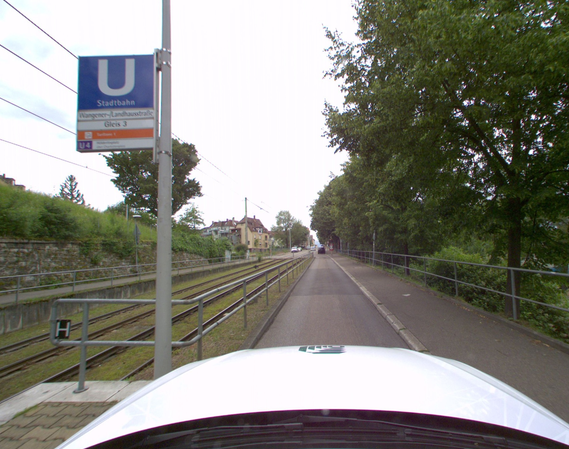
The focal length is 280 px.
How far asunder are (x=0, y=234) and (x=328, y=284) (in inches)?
531

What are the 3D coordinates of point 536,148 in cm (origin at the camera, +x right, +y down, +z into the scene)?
(454, -135, 456)

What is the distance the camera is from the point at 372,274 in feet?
42.0

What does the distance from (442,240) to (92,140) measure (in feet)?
39.3

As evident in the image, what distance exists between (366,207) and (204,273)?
15333 millimetres

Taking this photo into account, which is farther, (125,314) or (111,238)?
(111,238)

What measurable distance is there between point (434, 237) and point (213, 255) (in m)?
25.6

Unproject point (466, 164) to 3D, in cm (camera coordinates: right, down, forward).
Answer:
(459, -147, 657)

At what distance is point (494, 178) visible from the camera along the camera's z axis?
6.00 meters

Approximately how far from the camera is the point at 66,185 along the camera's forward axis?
71015mm

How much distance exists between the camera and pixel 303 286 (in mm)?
10549

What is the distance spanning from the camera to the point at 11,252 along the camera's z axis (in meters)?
13.0

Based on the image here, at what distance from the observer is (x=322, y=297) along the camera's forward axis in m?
8.00

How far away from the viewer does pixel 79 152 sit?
2890mm

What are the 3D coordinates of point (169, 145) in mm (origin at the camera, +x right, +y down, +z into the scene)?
(-1046, -724, 2836)

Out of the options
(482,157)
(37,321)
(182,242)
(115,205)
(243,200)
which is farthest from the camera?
(115,205)

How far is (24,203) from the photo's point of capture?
43.9 ft

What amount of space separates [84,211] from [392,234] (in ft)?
64.0

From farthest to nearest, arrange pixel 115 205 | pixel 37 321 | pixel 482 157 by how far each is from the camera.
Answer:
pixel 115 205, pixel 37 321, pixel 482 157

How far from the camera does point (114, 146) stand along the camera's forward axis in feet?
9.41

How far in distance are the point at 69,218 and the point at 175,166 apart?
1623cm

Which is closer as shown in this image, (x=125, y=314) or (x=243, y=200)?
(x=125, y=314)

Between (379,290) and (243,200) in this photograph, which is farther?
(243,200)
